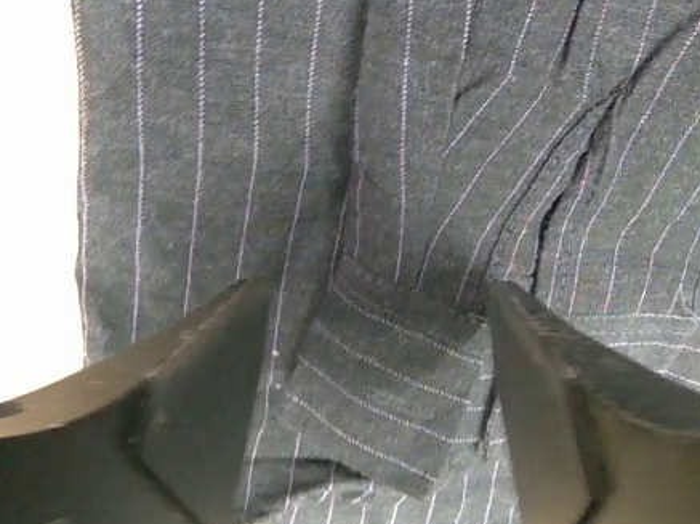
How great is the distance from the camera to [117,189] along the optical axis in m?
0.142

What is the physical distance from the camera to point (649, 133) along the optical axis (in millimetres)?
151

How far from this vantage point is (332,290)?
167 mm

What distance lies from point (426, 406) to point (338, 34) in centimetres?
10.6

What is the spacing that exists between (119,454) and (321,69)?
0.089 metres

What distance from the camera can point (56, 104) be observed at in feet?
0.442

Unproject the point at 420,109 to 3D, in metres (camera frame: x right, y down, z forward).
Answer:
(0.016, -0.035, 0.140)

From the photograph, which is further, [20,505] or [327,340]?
[327,340]

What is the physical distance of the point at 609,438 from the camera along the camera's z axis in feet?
0.211

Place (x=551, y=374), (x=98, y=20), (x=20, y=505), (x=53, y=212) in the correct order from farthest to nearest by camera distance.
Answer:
1. (x=53, y=212)
2. (x=98, y=20)
3. (x=551, y=374)
4. (x=20, y=505)

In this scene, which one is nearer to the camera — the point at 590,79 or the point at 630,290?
the point at 590,79

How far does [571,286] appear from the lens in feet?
0.575

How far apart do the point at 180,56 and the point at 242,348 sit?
0.198 feet

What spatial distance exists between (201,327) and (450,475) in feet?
0.428

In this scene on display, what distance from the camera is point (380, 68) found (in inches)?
5.34

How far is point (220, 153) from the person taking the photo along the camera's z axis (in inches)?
5.57

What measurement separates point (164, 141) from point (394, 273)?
65mm

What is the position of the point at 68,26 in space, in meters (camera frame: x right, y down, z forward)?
(-0.056, -0.047, 0.126)

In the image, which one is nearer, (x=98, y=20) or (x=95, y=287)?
(x=98, y=20)

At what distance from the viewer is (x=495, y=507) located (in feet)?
0.759

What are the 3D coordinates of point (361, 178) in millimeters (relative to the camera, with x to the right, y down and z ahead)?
(3, -20, 151)

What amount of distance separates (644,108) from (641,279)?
5.8 cm

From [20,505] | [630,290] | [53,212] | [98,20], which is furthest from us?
[630,290]
